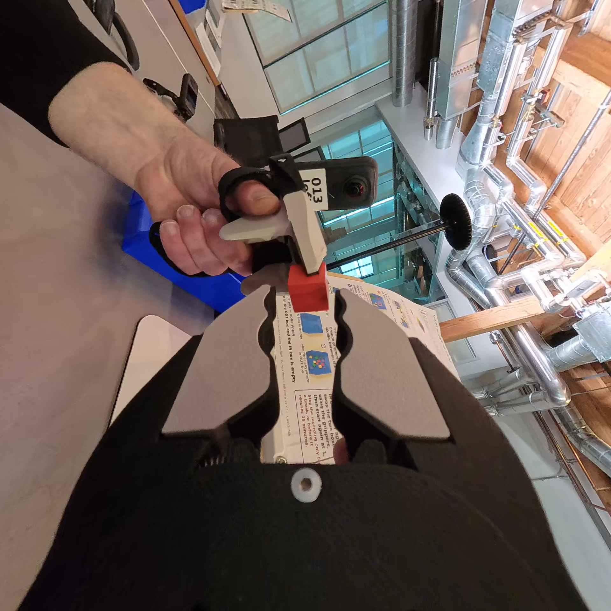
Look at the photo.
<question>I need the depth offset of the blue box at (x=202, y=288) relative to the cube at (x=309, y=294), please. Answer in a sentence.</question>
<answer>The depth of the blue box at (x=202, y=288) exceeds that of the cube at (x=309, y=294) by 32.2 centimeters.</answer>
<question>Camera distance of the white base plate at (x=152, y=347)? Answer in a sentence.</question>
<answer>The distance from the camera to the white base plate at (x=152, y=347) is 35.0 centimeters.</answer>
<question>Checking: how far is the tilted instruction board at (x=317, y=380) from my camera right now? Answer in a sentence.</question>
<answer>The distance between the lens and the tilted instruction board at (x=317, y=380) is 31.4 centimeters.</answer>
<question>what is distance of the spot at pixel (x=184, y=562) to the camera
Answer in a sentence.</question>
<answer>The estimated depth of the spot at pixel (x=184, y=562) from the camera is 4.1 centimeters.</answer>
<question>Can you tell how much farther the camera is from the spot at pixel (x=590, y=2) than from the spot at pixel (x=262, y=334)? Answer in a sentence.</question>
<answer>With the spot at pixel (x=262, y=334) set to zero depth, the spot at pixel (x=590, y=2) sits at 188.5 centimeters.</answer>
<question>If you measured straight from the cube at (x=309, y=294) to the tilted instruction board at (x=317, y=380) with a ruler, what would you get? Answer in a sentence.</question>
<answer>The distance separating the cube at (x=309, y=294) and the tilted instruction board at (x=317, y=380) is roughly 20.2 centimeters.</answer>
